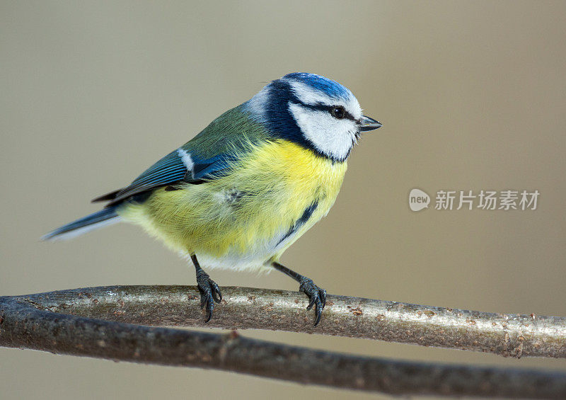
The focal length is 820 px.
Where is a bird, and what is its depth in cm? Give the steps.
Position in the image: (246, 183)
Opposite edges: (45, 239), (362, 115)
Apparent size = sqrt((362 - 45)^2 + (239 - 115)^2) = 340 px
Physical size ≈ 10.6 cm
Depth = focal length * physical size / apparent size = 820 * 10.6 / 340 = 25.6 cm
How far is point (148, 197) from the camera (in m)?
0.272
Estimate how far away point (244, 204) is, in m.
0.242
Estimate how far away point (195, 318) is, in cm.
23.5
